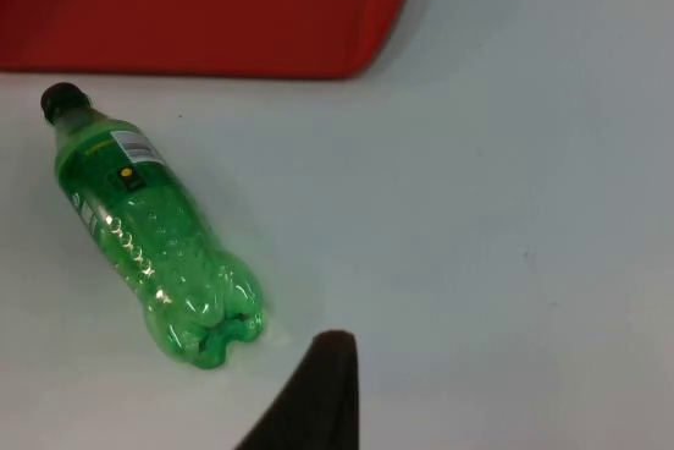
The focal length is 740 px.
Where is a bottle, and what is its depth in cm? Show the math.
Position in the image: (199, 296)
Edges: (100, 249), (185, 192)
Apparent span = √((185 - 100)² + (249 - 192)²) = 102 px
Physical span ≈ 5.7 cm
Distance from the camera = focal length × physical span / apparent span = 740 × 5.7 / 102 = 41.4 cm
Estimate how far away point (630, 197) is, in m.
0.483
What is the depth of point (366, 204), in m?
0.492
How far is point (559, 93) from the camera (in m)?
0.547
